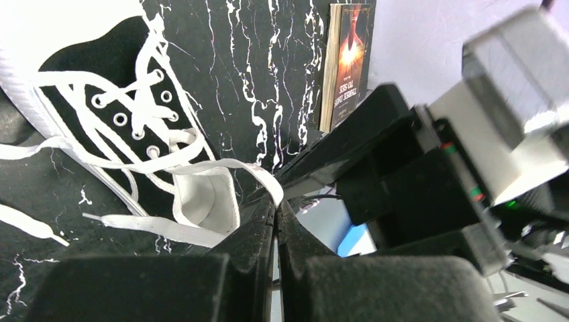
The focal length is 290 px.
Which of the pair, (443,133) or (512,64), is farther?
(443,133)

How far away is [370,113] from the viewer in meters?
0.154

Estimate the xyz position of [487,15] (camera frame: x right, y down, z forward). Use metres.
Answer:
(0.367, -0.261, 0.505)

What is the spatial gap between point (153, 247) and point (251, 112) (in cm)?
19.4

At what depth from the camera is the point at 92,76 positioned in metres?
0.173

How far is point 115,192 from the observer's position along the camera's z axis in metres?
0.245

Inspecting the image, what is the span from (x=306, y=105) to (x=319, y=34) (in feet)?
0.358

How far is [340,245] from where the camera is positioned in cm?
88.6

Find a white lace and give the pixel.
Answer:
(222, 166)

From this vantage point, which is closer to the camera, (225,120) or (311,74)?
(225,120)

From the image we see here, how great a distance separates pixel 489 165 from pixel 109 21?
8.77 inches

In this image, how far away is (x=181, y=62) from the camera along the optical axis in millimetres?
268

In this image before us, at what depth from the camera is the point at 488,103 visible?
121 mm

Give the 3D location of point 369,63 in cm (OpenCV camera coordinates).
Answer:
(20.0, -22.4, 64.3)

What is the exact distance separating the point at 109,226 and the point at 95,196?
3.4 centimetres

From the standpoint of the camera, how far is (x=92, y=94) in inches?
6.91

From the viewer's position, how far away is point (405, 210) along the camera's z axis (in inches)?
6.45

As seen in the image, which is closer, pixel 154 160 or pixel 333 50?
pixel 154 160
